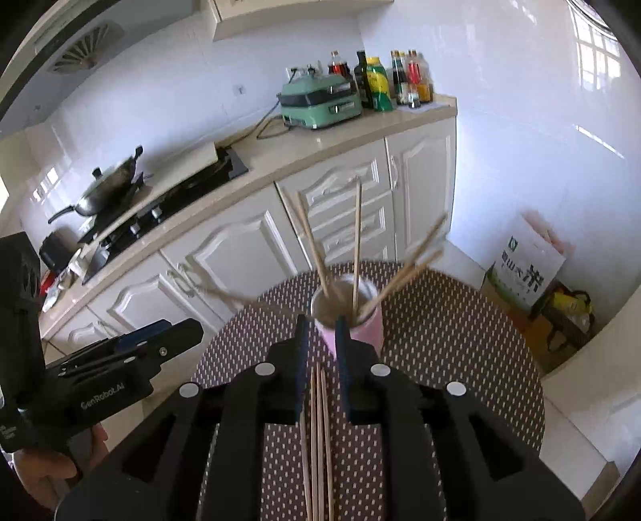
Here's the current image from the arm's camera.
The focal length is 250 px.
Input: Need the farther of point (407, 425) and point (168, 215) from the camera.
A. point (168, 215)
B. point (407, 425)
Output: A.
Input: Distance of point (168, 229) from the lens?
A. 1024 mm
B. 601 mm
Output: B.
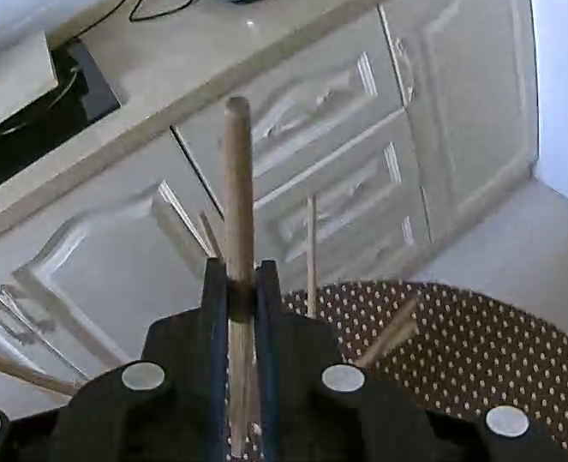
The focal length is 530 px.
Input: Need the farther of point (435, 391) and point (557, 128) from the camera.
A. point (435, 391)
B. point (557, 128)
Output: B.
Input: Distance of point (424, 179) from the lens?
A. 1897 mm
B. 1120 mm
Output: B.
